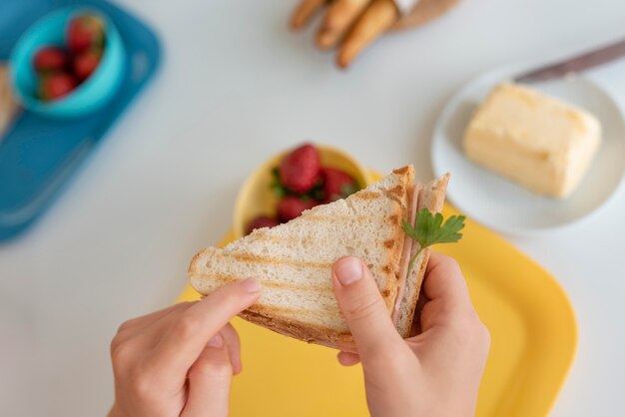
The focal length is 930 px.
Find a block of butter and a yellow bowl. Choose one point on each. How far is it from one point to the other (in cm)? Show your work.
Block of butter: at (533, 140), depth ≈ 66.8 cm
Yellow bowl: at (265, 196), depth ≈ 69.2 cm
Gap across the image ≈ 19.8 cm
Depth gap = 69.2 − 66.8 = 2.4 cm
Total distance = √(gap across the image² + depth gap²) = √(19.8² + 2.4²) = 19.9 cm
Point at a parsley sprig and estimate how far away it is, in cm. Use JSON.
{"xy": [432, 230], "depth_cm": 50.8}
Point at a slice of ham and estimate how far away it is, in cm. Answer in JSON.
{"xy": [406, 253], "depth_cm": 53.7}
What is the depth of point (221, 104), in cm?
76.9
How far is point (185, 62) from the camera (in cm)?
79.2
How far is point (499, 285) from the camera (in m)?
0.662
